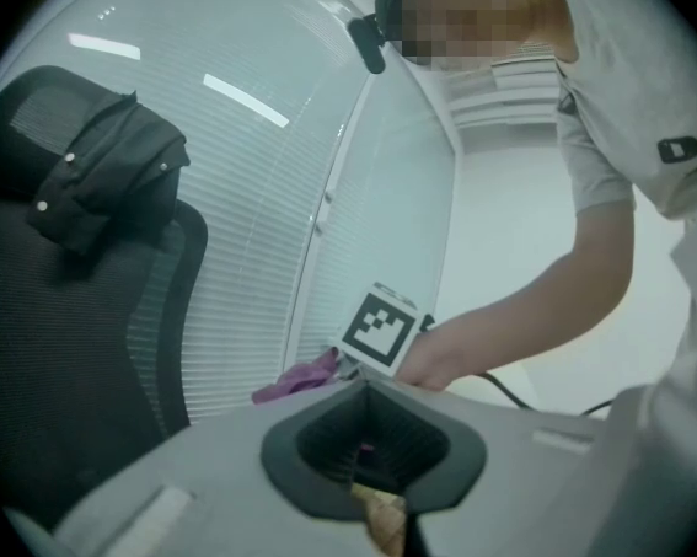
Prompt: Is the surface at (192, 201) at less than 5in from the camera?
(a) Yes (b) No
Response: (b) No

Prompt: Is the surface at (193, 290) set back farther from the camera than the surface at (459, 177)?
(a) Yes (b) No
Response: (b) No

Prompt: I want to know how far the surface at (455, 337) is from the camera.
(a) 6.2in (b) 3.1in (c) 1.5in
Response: (a) 6.2in

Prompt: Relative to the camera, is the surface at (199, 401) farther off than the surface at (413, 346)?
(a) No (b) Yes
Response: (b) Yes

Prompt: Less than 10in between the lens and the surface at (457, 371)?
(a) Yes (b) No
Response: (a) Yes

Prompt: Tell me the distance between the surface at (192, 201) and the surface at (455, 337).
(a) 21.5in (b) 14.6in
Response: (a) 21.5in

